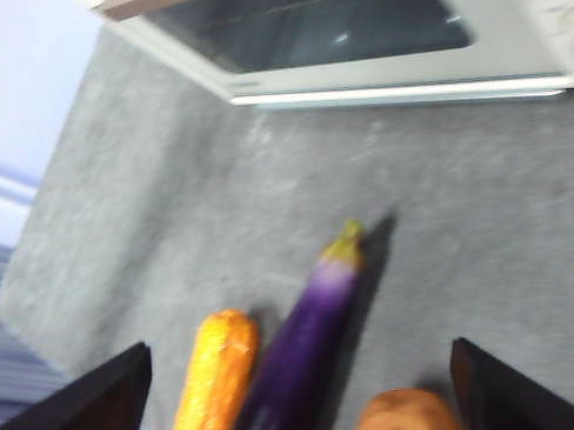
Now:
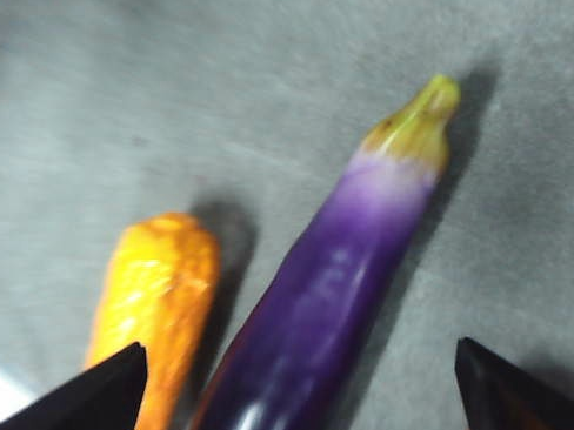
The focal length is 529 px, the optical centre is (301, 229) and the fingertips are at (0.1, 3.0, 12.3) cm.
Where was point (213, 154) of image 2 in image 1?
[260, 280]
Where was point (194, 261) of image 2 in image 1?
[239, 332]
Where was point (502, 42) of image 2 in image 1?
[397, 202]
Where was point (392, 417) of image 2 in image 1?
[351, 429]
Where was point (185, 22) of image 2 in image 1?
[249, 212]
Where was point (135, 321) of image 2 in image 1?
[204, 371]
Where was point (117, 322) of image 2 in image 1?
[195, 374]
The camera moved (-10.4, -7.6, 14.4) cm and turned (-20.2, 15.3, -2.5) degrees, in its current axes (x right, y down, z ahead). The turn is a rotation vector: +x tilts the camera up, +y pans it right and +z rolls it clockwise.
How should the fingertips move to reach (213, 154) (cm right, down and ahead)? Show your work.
Same point in image 1: (260, 280)
Lens distortion: small
Without the rotation = (260, 280) rotated by (20.2, -15.3, 2.5) degrees = (108, 81)
Disparity in x = 108 - 213 = -105 px
Pixels from centre = 108 - 301 = -193 px
Depth = (focal length * move right - pixels from centre * move ahead) / disparity = (529 * (-10.4) - (-193) * 14.4) / (-105) = (-5501.6 - (-2779.2)) / (-105) = -2722.4 / (-105) = 25.9 cm
Right of the camera = (x - centre x) * depth / focal length = (213 - 301) * 25.9 / 529 = -4.3 cm
Down from the camera = (y - centre y) * depth / focal length = (154 - 229) * 25.9 / 529 = -3.7 cm
From the fingertips = (right, down, depth) - fingertips = (-4.3, -3.7, 25.9) - (0.1, 3.0, 12.3) = (-4.4, -6.7, 13.6) cm
Would closing now pinch that exact spot? no
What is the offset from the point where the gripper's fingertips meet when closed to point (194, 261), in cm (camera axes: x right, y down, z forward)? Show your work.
Same point in image 1: (239, 332)
Lens distortion: small
Without the rotation = (239, 332) rotated by (20.2, -15.3, 2.5) degrees = (86, 137)
Disparity in y = 137 - 261 = -124 px
Pixels from centre = 137 - 229 = -92 px
Depth = (focal length * move down - pixels from centre * move ahead) / disparity = (529 * (-7.6) - (-92) * 14.4) / (-124) = (-4020.4 - (-1324.8)) / (-124) = -2695.6 / (-124) = 21.7 cm
Right of the camera = (x - centre x) * depth / focal length = (194 - 301) * 21.7 / 529 = -4.4 cm
Down from the camera = (y - centre y) * depth / focal length = (261 - 229) * 21.7 / 529 = 1.3 cm
From the fingertips = (right, down, depth) - fingertips = (-4.4, 1.3, 21.7) - (0.1, 3.0, 12.3) = (-4.5, -1.7, 9.4) cm
Would closing now pinch that exact spot? no
